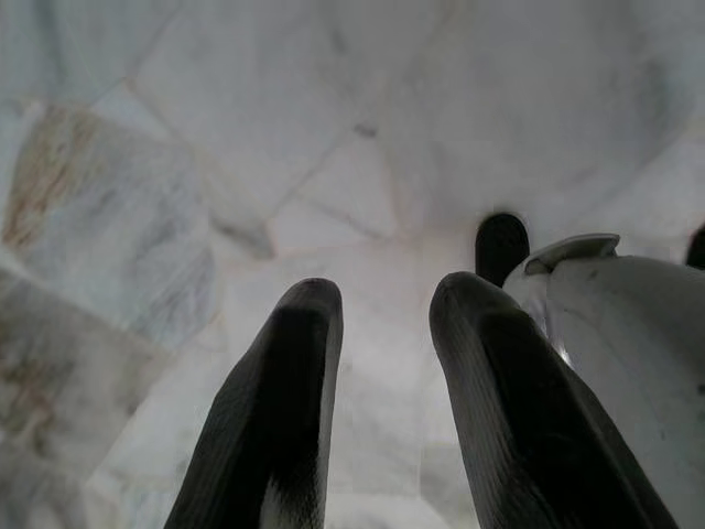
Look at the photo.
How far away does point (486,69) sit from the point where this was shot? 60.4 centimeters
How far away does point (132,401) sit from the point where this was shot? 81.5 centimeters
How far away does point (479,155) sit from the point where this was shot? 61.6 centimeters
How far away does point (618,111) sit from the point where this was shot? 58.7 centimeters
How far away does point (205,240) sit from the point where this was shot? 71.3 centimeters
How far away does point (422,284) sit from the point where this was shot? 65.8 centimeters
